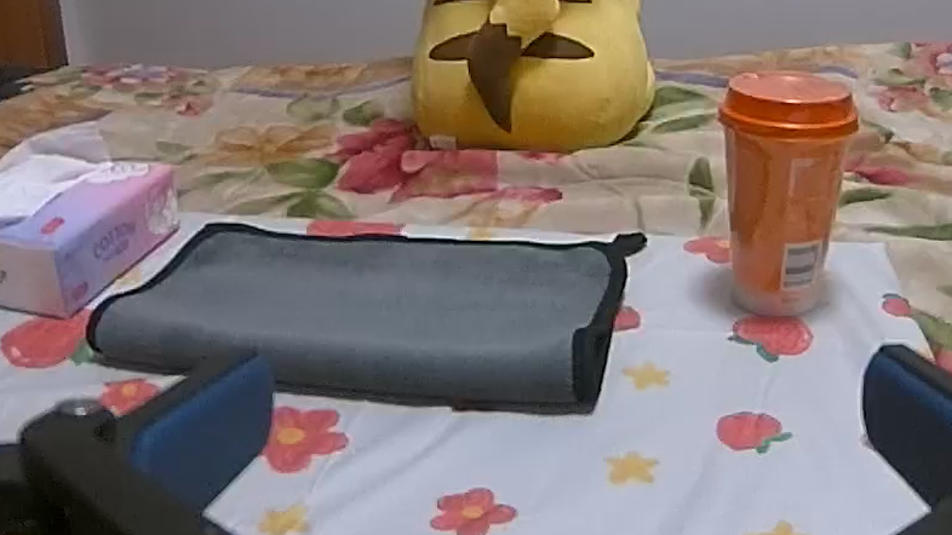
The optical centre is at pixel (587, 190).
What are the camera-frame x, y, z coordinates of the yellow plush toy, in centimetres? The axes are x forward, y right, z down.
[82.6, -3.9, -8.5]

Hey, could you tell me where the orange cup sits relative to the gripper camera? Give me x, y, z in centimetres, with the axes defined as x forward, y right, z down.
[48.3, 11.6, -1.2]

